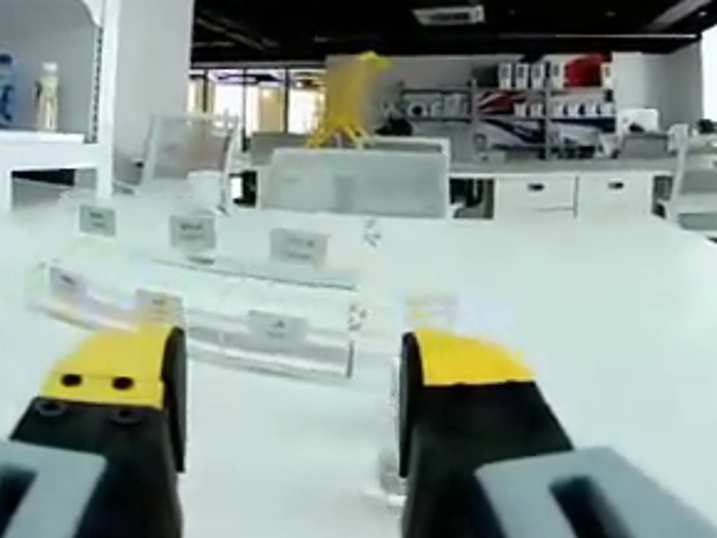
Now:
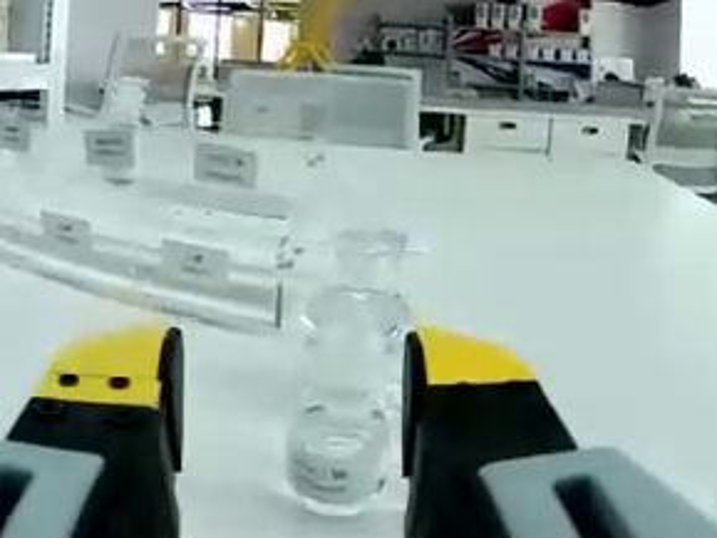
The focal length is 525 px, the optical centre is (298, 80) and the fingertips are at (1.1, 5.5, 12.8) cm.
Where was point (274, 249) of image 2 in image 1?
[345, 315]
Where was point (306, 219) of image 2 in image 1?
[369, 288]
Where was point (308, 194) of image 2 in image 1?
[370, 268]
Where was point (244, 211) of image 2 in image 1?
[317, 285]
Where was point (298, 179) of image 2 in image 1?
[361, 255]
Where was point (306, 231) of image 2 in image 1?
[370, 299]
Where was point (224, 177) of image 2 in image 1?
[298, 256]
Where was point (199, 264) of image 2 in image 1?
[281, 330]
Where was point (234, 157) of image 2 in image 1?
[306, 239]
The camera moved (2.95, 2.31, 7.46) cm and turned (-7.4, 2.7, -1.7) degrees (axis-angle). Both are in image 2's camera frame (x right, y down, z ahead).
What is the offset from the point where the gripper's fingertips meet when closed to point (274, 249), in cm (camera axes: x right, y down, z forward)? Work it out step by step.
Same point in image 1: (345, 315)
Lens distortion: too large to triangulate
Depth ≈ 34.6 cm
Right of the camera ≈ -1.7 cm
Down from the camera ≈ 11.5 cm
Offset = (right, down, depth) − fingertips = (-1.7, 11.5, 34.6) − (1.1, 5.5, 12.8) = (-2.8, 6.0, 21.8) cm
If I closed now, would that point be between the fingertips? no
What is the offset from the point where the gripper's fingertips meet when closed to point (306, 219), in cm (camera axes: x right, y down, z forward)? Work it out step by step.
Same point in image 1: (369, 288)
Lens distortion: too large to triangulate
Depth ≈ 36.7 cm
Right of the camera ≈ 0.5 cm
Down from the camera ≈ 9.9 cm
Offset = (right, down, depth) − fingertips = (0.5, 9.9, 36.7) − (1.1, 5.5, 12.8) = (-0.6, 4.4, 23.9) cm
If I closed now, would that point be between the fingertips? no
